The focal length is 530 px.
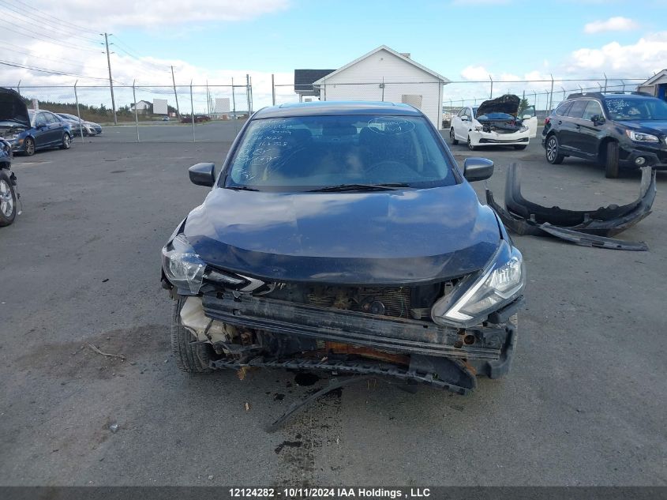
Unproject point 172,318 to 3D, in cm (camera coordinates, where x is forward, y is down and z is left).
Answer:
(343, 44, 104)

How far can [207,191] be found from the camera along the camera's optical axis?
35.2 feet

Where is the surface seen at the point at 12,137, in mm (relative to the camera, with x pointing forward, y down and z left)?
(17203, -3638, 10427)

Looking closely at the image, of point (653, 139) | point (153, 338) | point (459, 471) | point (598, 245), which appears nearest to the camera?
point (459, 471)

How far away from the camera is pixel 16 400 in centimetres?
331

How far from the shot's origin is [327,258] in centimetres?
269

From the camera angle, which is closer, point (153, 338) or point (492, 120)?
point (153, 338)

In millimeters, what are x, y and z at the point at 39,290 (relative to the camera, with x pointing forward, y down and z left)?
(5320, 404, 2947)

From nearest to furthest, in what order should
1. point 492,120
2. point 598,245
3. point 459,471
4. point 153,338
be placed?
point 459,471
point 153,338
point 598,245
point 492,120

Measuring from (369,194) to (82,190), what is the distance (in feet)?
31.5

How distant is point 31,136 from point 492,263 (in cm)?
1946

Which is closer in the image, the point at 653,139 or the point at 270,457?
the point at 270,457

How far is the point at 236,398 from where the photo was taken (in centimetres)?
332

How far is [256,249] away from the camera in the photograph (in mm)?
2826

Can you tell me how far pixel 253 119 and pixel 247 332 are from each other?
95.4 inches

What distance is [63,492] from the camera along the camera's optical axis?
253 cm

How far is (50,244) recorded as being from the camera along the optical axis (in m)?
7.06

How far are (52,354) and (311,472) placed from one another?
7.83 feet

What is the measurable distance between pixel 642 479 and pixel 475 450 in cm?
79

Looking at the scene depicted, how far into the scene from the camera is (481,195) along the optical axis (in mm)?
10648

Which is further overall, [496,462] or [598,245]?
[598,245]

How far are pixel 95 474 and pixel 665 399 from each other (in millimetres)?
3300

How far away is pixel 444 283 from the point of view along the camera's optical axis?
2.79m
